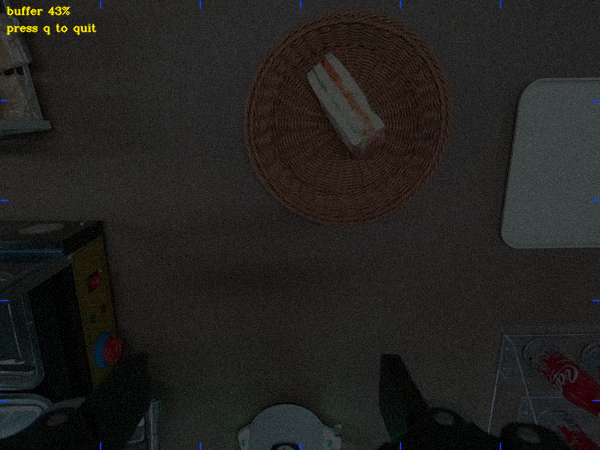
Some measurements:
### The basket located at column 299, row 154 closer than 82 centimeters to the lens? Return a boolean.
true

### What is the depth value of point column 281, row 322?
It's 69.3 centimeters away.

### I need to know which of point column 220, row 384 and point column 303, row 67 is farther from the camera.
My answer is point column 220, row 384.

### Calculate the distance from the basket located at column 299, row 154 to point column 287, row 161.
About 2.0 centimeters.

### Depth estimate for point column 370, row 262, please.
66.5 centimeters, roughly.

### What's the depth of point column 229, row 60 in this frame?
The depth is 58.2 centimeters.

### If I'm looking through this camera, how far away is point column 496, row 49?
Estimated at 58.2 centimeters.

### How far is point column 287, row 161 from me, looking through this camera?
Its depth is about 61.2 centimeters.

